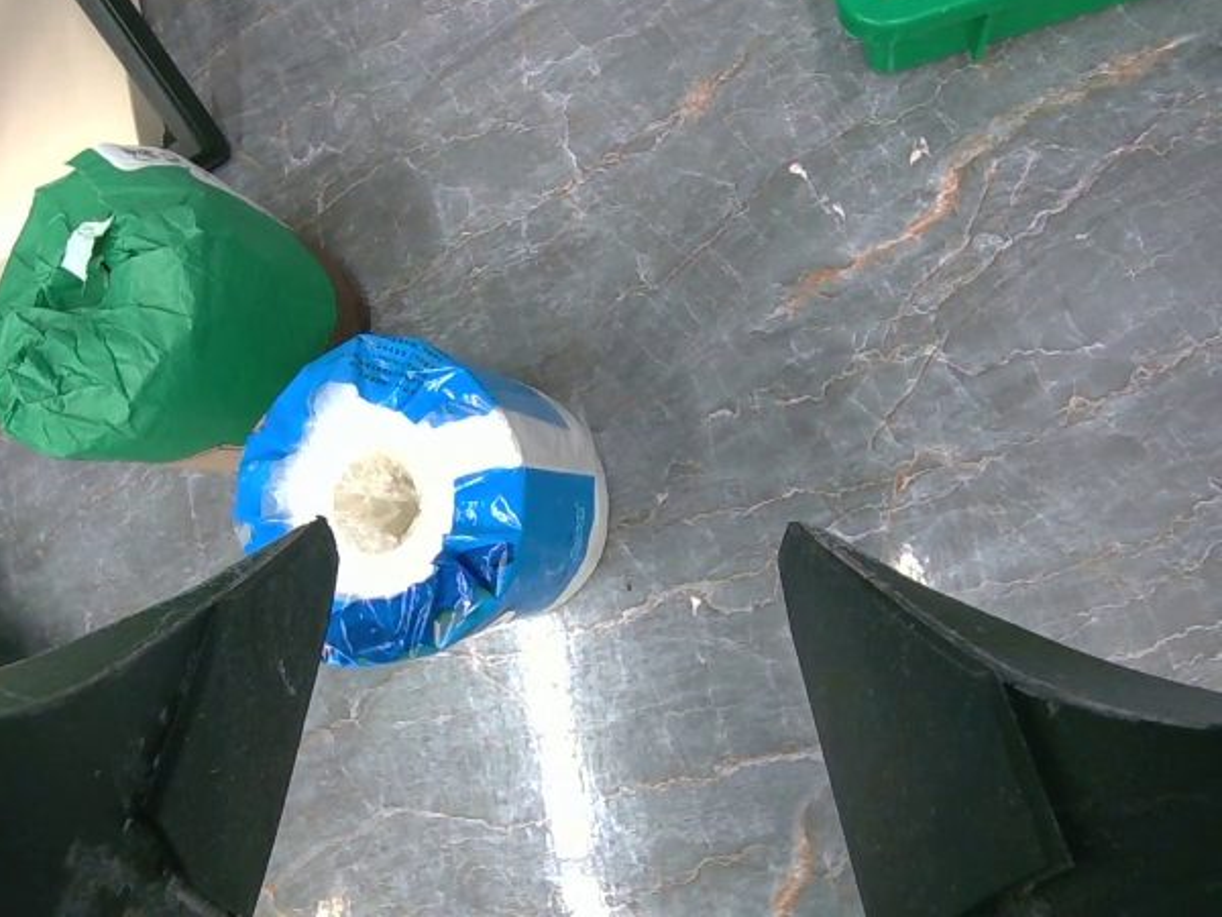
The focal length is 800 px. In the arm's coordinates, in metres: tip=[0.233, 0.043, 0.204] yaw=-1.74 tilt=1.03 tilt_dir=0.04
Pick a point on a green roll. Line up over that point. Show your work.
Green roll: at (159, 306)
Going straight down, the gripper lands at: (712, 535)
Error right in the image ≈ -0.176 m
Error up in the image ≈ 0.082 m
Image right, in the arm's axes = (cos(yaw), sin(yaw)) = (cos(-1.74), sin(-1.74)) = (-0.168, -0.986)
Image up, in the arm's axes = (-sin(yaw), cos(yaw)) = (0.986, -0.168)
Move = error right × image right + error up × image up = -0.176 × (-0.168, -0.986) + 0.082 × (0.986, -0.168) = (0.110, 0.160) m
Goal = tip + move = (0.233, 0.043) + (0.110, 0.160) = (0.343, 0.203) m
Length of the move = √(0.110² + 0.160²) = 0.194 m
Lined up before the move (within 0.02 m)? 0.194 ≥ 0.02, so no
